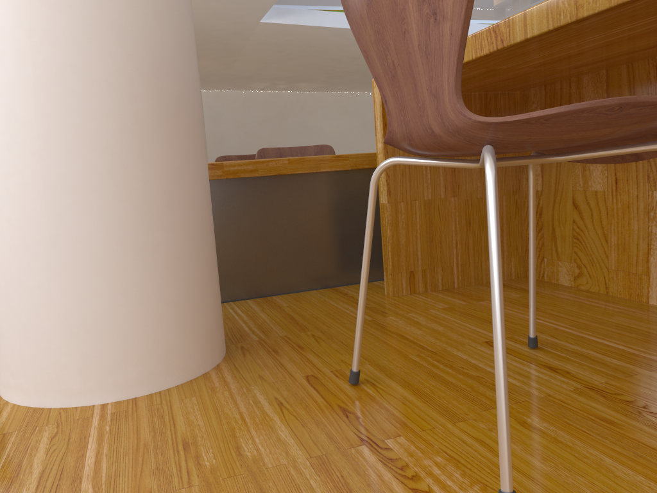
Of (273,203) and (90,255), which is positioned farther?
(273,203)

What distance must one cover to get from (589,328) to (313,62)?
9.82m

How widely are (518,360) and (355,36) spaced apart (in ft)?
2.02

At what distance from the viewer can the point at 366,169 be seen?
70.6 inches

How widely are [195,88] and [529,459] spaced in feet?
2.75

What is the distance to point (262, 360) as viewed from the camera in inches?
44.0

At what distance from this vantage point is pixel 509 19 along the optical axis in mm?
995

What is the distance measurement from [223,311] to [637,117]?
1185mm

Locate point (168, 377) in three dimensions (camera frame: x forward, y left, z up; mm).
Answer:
(998, 281, -230)

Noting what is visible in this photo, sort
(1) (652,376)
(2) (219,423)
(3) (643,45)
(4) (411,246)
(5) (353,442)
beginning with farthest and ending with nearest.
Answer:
1. (4) (411,246)
2. (3) (643,45)
3. (1) (652,376)
4. (2) (219,423)
5. (5) (353,442)

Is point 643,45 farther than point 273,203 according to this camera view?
No

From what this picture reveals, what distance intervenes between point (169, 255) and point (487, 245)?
1010 mm

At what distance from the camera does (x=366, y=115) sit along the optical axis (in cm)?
1339

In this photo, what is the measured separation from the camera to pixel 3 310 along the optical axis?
0.95 meters

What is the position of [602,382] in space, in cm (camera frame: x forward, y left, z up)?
(89, -43, -21)

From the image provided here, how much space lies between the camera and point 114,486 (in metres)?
0.68

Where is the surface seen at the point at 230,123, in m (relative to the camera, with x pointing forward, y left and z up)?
(12.36, 2.14, 2.67)

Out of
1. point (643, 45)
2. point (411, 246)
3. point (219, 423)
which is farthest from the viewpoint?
point (411, 246)

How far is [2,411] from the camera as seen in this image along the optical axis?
950 mm

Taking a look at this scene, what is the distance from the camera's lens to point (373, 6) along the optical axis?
0.74 meters

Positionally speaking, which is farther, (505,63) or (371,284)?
(371,284)

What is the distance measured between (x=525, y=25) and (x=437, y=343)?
0.60 m

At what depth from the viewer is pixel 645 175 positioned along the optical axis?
4.24 feet
